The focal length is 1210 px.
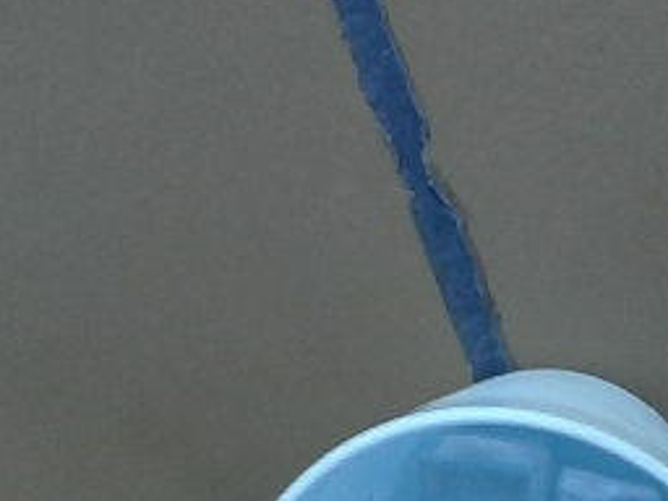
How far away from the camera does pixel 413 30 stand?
0.782 feet

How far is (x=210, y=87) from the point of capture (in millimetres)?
251

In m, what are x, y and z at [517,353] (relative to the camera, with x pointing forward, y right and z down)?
(0.239, 0.036, 0.020)

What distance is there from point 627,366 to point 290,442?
0.070 meters

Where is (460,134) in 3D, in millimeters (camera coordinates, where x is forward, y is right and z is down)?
(238, 25, -23)

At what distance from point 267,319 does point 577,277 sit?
64 millimetres

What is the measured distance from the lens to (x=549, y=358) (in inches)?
9.35

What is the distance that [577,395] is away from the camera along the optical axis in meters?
0.195

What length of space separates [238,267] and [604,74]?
8.4cm

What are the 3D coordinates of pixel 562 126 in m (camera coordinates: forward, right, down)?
(0.233, 0.044, -0.024)

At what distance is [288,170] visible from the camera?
248 millimetres

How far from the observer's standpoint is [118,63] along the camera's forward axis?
0.841 ft

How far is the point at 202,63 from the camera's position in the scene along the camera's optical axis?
0.824 ft

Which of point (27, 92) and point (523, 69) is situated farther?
point (27, 92)

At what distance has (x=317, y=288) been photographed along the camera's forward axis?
0.249 metres

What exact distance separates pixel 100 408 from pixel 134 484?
0.018 m

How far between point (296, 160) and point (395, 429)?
0.098 m

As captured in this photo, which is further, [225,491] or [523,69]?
[225,491]

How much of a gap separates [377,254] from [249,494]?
0.058 metres

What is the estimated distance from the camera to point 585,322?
9.25 inches

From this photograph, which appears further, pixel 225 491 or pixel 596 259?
pixel 225 491
